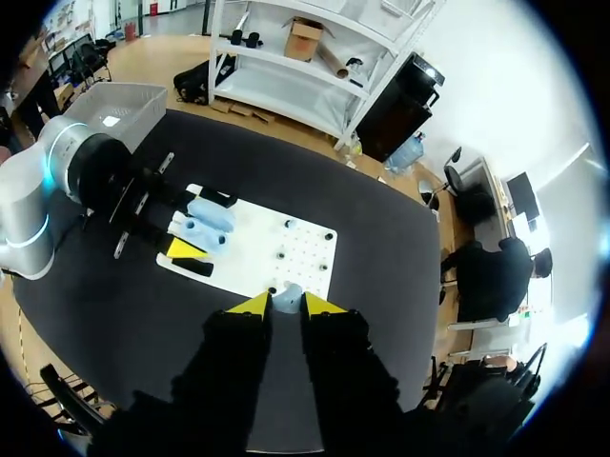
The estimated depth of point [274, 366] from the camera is 10.7 inches.
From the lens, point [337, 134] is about 56.3 inches away.
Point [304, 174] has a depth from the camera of 16.7 inches.
